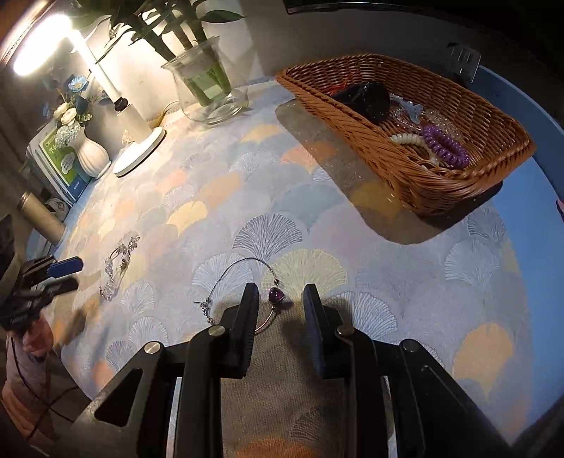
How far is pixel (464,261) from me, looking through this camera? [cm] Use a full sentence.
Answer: Seen from the camera, pixel (464,261) lies at a depth of 11.5 cm.
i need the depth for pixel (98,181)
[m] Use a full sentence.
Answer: Pixel (98,181) has a depth from the camera of 0.444 m.
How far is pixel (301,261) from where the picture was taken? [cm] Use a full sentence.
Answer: From the viewpoint of this photo, pixel (301,261) is 15.5 cm away.
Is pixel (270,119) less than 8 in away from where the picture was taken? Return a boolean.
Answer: False
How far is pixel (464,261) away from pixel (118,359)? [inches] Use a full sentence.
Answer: The real-world distance between pixel (464,261) and pixel (118,359) is approximately 12.4 in.
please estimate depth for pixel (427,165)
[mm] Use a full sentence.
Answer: The distance from the camera to pixel (427,165) is 93 mm.
